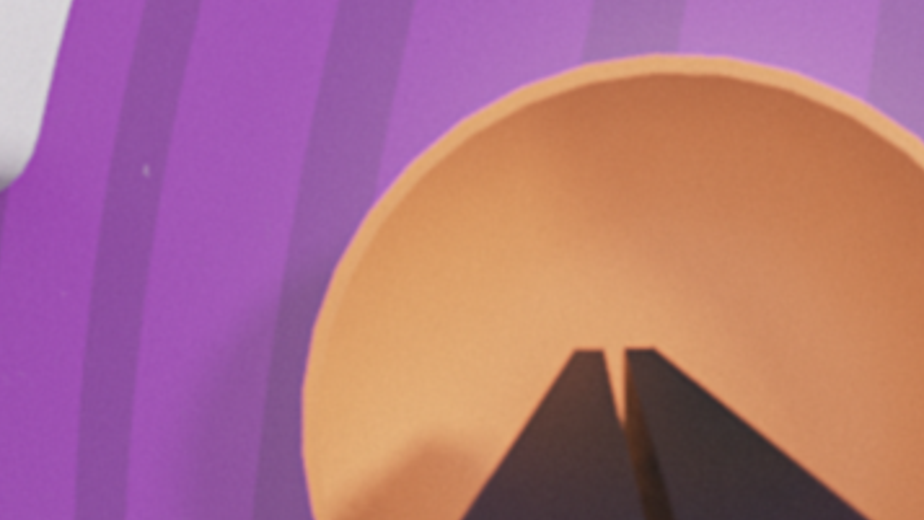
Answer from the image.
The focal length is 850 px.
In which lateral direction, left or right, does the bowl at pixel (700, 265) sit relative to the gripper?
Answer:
That's right.
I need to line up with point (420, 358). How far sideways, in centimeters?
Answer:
3.6cm to the left, roughly.
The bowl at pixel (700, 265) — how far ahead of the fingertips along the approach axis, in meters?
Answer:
0.022m more.
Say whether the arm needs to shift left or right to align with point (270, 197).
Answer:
It's left for point (270, 197).
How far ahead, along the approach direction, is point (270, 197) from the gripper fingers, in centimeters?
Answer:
About 5.0cm along the axis.
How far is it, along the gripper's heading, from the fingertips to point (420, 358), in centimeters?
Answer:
1.9cm ahead.
